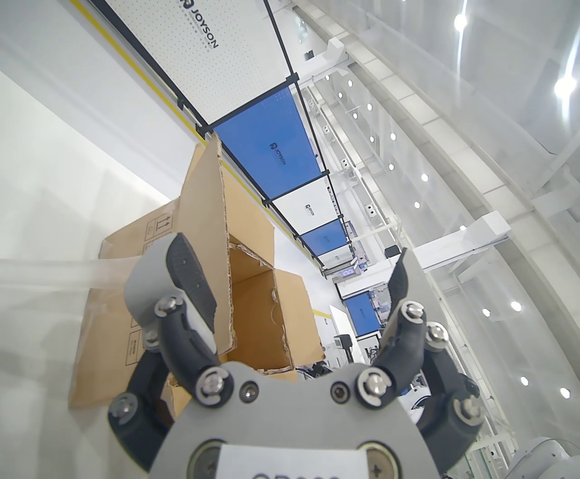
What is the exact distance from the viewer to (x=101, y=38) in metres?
1.34

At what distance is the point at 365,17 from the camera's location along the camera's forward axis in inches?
214.82

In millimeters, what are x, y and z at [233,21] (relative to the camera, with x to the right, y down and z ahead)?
(-502, -1764, 1637)

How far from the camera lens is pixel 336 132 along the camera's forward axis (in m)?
7.11

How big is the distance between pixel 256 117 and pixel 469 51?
4.48 metres

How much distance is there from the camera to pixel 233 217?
429mm

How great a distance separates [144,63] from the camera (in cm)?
173.4

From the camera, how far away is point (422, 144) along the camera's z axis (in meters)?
5.45

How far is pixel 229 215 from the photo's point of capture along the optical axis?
41.7 cm

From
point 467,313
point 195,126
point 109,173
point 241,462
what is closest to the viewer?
point 241,462

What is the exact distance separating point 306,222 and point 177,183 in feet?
9.73

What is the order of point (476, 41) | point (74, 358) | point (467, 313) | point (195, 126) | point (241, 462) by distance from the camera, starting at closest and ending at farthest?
point (241, 462) < point (74, 358) < point (195, 126) < point (476, 41) < point (467, 313)

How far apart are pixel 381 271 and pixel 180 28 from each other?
20.468 feet

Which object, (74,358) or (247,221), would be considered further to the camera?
(247,221)

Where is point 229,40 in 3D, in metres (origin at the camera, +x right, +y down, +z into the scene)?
(-0.563, -1.686, 1.737)

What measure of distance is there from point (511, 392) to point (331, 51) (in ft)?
33.82

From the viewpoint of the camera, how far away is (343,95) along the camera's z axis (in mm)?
7264

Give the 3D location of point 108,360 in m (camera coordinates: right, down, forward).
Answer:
(-0.197, 0.127, 0.216)

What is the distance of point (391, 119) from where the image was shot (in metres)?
5.98

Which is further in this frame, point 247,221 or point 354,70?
point 354,70

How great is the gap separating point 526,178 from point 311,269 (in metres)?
4.61

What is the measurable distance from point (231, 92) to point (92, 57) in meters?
1.12

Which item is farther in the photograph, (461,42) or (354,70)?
(354,70)
